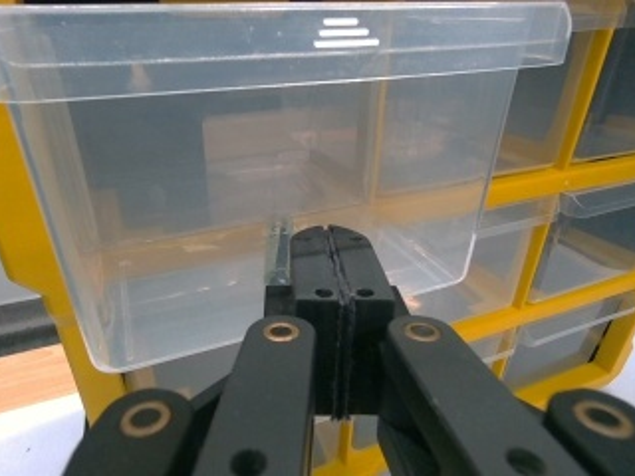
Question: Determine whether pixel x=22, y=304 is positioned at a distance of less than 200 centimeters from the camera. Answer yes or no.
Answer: yes

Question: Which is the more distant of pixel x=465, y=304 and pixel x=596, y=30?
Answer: pixel x=465, y=304

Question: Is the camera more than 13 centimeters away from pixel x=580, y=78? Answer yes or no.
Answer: yes

